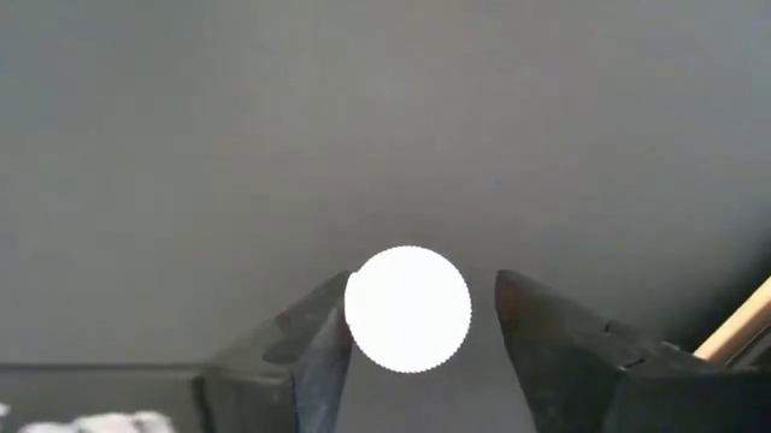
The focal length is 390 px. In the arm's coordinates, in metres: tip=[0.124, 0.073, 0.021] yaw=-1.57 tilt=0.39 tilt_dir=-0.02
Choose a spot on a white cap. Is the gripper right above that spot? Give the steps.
White cap: pixel (360, 315)
Going straight down, the gripper lands at: (424, 284)
Error right in the picture: about -0.016 m
Error up in the picture: about -0.004 m
Picture right, in the arm's axes = (cos(yaw), sin(yaw)) = (cos(-1.57), sin(-1.57)) = (0.001, -1.000)
Picture up, in the arm's axes = (-sin(yaw), cos(yaw)) = (1.000, 0.001)
Move = error right * picture right + error up * picture up = -0.016 * (0.001, -1.000) + (-0.004) * (1.000, 0.001) = (-0.004, 0.016) m
New position = tip + move = (0.124, 0.073) + (-0.004, 0.016) = (0.120, 0.089) m
Length of the move = sqrt((-0.004)^2 + 0.016^2) = 0.016 m
Lined up (within 0.02 m)? 0.016 < 0.02, so yes
